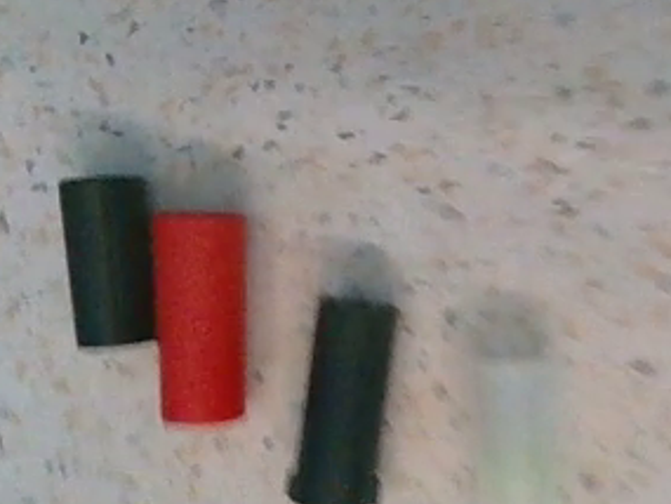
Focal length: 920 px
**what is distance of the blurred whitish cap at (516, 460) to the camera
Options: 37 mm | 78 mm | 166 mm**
166 mm

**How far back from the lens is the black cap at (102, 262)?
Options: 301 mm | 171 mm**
171 mm

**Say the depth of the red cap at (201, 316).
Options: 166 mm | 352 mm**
166 mm

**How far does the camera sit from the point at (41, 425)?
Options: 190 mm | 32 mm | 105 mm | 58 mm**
190 mm

